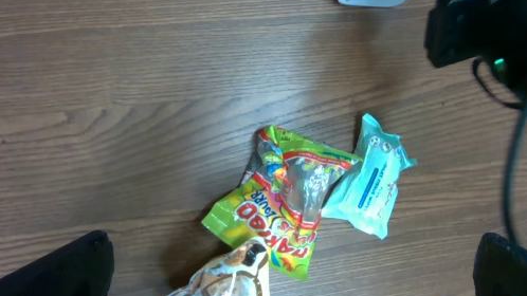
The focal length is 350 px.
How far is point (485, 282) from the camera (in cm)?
8.3
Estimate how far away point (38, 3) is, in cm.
36.8
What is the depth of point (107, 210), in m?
0.37
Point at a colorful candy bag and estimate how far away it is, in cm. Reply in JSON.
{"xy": [270, 208], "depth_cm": 36.7}
